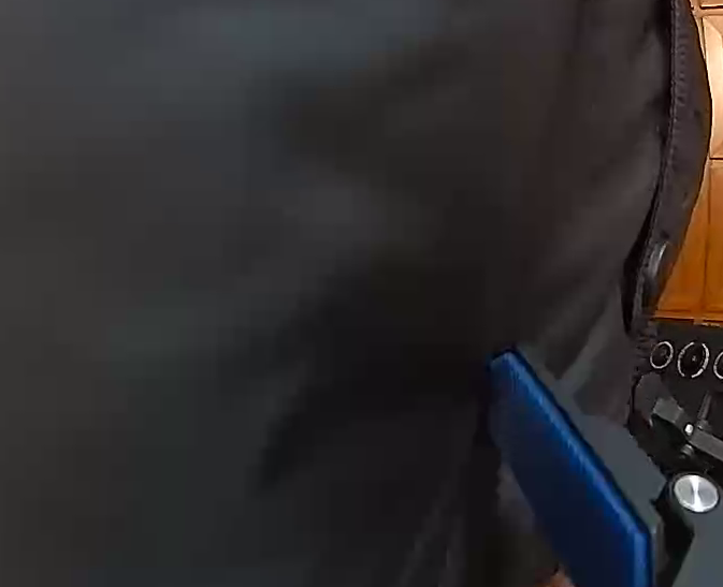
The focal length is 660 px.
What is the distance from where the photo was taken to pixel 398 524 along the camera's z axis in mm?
109

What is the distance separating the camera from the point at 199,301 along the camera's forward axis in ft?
0.249

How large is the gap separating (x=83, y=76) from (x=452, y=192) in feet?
0.187

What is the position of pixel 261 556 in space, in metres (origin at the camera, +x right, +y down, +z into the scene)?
(-0.012, 0.038, 0.089)

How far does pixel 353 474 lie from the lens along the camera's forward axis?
0.099m

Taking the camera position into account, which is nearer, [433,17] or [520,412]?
[433,17]

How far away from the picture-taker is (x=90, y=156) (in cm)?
6.8

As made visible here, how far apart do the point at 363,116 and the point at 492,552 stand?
0.097 metres

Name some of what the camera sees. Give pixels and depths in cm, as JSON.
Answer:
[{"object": "black pants", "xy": [210, 112], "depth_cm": 7.2}]

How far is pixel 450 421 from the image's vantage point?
115mm

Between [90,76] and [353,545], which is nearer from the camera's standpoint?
[90,76]

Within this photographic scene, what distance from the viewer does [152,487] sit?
3.02 inches

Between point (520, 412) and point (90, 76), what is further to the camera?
point (520, 412)

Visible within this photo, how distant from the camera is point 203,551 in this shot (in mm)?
83

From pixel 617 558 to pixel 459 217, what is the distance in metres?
0.057

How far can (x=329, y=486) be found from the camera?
0.314 ft

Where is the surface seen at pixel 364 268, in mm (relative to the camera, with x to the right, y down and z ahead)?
(0, -3, 91)

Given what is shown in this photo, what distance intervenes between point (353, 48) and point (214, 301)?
0.037 meters
